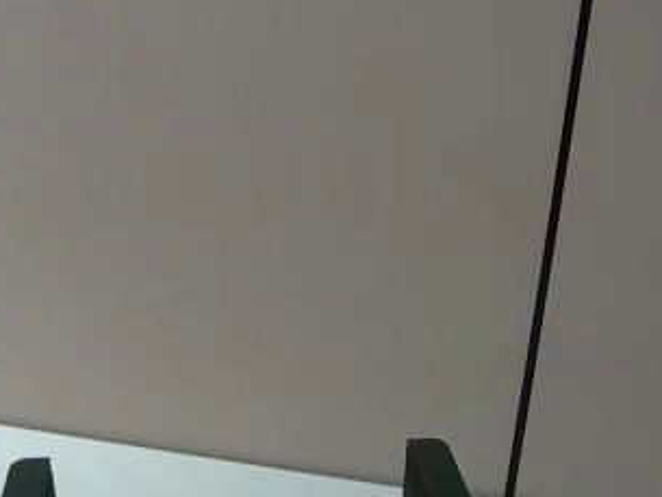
What is the range offset of the spot at [239, 448] behind the spot at [218, 153]?
Answer:
6 cm
Depth of the spot at [278, 83] from the viewer?
Answer:
37 cm
Distance, the spot at [218, 153] to the spot at [278, 83]?
Answer:
4 cm
Give the depth of the spot at [526, 166] relative to the camera.
Answer:
37 cm
The spot at [522, 365] — depth?
Answer:
40 cm
Estimate depth: the spot at [150, 96].
Answer:
38 cm
